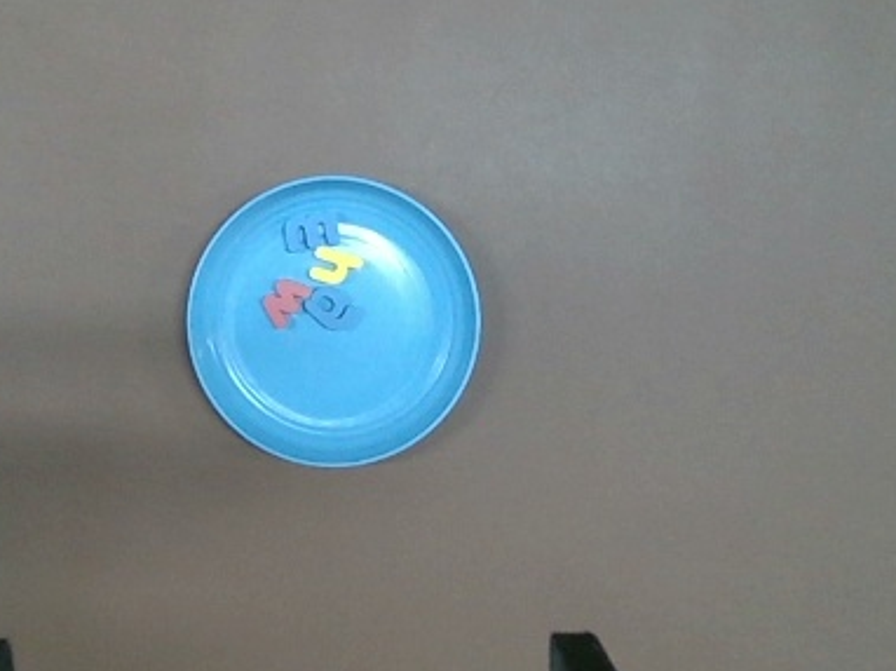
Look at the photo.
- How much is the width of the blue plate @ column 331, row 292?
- 0.197m.
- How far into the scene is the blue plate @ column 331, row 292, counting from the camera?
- 0.626m.
